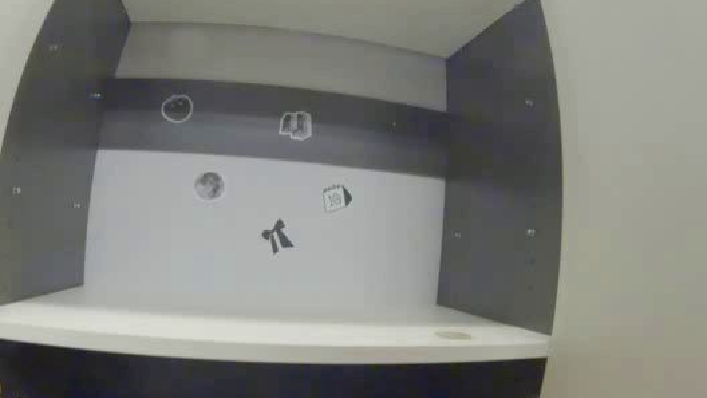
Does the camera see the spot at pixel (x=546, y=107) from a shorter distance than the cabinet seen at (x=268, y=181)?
Yes
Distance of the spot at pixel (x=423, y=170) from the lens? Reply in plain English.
Measured from the camera, the spot at pixel (x=423, y=170) is 648 millimeters away.
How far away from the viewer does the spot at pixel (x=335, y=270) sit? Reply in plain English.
In camera coordinates, the spot at pixel (x=335, y=270) has a depth of 588 millimeters.
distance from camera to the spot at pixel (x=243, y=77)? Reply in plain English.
In camera coordinates, the spot at pixel (x=243, y=77) has a depth of 582 millimeters.
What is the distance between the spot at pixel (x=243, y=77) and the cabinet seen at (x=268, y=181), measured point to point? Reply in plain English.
The distance of the spot at pixel (x=243, y=77) from the cabinet seen at (x=268, y=181) is about 180 millimeters.
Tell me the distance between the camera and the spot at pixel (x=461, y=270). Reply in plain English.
In camera coordinates, the spot at pixel (x=461, y=270) has a depth of 550 millimeters.
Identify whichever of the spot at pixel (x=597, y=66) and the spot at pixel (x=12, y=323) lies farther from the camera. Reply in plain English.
Of the pair the spot at pixel (x=597, y=66) and the spot at pixel (x=12, y=323), the one farther out is the spot at pixel (x=597, y=66).
